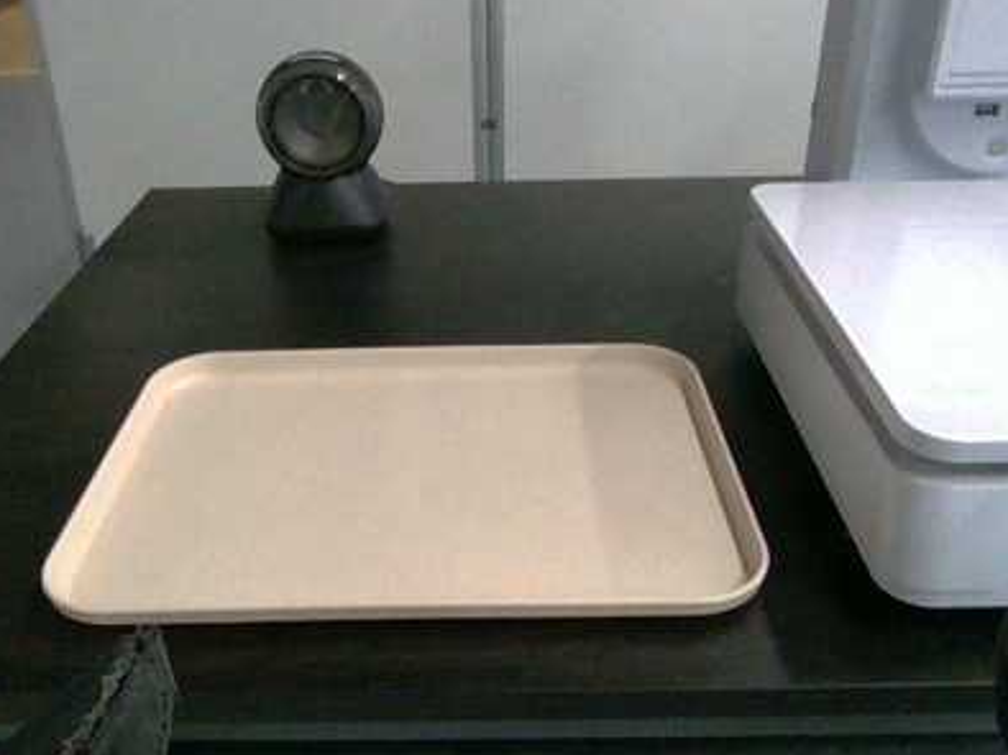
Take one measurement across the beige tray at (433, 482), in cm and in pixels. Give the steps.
Actual size ~ 30.4 cm
Opposite edges: (89, 488), (739, 478)
Apparent size = sqrt((739 - 89)**2 + (488 - 478)**2) = 650 px
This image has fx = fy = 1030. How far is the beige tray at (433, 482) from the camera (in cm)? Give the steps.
Depth = focal length * actual size / apparent size = 1030 * 30.4 / 650 = 48.2 cm
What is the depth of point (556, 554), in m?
0.449
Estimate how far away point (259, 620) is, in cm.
41.5
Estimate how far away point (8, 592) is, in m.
0.438
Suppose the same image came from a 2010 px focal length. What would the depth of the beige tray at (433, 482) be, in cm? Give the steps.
Depth = focal length * actual size / apparent size = 2010 * 30.4 / 650 = 94.0 cm
